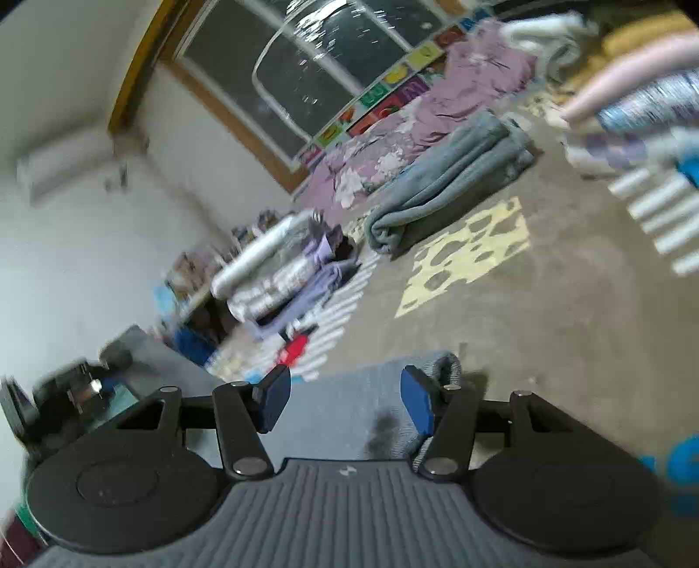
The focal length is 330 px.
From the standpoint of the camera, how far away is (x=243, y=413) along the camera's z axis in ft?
0.25

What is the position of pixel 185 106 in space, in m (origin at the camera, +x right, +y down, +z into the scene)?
(-1.109, -1.309, 1.782)

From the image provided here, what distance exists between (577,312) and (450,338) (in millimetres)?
90

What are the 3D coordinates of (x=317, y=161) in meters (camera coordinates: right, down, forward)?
(-0.159, -0.755, 1.736)

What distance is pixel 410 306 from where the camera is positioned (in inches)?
11.50

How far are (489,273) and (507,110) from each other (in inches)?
28.43

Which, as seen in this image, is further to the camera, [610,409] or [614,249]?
[614,249]

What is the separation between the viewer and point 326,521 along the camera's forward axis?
43 millimetres

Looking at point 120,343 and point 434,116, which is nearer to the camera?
point 120,343

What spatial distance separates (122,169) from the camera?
1.89 m

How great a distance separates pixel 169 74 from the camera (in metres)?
1.65

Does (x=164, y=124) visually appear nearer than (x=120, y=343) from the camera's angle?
No

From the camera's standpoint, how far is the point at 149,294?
5.781 feet

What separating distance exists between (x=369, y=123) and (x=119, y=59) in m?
1.94

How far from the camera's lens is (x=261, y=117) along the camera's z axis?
1.74m

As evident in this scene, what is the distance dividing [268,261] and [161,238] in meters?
1.84

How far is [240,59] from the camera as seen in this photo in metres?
1.52

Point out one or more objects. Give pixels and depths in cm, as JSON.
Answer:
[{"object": "rolled grey blanket", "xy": [450, 184], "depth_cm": 35.8}]
